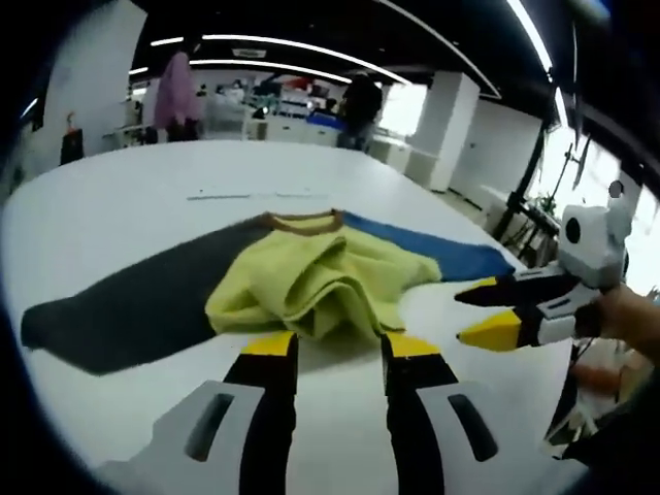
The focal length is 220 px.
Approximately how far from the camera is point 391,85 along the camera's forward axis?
15.119 feet

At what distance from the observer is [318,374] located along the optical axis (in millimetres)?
151

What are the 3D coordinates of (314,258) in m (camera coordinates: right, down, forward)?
(-0.019, 0.012, 0.163)

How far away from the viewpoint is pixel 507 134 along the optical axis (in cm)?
307.1

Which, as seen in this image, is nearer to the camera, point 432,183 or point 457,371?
point 457,371

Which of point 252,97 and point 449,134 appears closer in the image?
point 449,134

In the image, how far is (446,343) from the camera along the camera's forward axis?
201mm

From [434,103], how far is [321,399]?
4771 millimetres

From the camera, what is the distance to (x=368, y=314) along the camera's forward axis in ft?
0.546

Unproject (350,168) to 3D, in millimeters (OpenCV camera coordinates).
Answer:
(36, -245, 703)

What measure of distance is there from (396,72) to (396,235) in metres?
5.917

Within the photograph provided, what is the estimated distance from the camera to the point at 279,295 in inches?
5.77

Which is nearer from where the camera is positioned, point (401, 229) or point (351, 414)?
point (351, 414)

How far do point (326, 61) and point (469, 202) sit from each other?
200.32 inches

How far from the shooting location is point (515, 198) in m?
0.582

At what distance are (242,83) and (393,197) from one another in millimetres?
6045

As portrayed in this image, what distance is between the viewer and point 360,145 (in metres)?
2.253

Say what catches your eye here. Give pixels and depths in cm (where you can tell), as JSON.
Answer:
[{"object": "brown collar", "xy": [304, 222], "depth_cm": 33.8}, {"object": "dark grey sleeve", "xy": [134, 304]}, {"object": "white table", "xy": [124, 196]}, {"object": "blue sleeve", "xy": [433, 248], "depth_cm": 37.1}, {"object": "thin pale strip", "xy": [258, 194], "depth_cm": 39.3}]
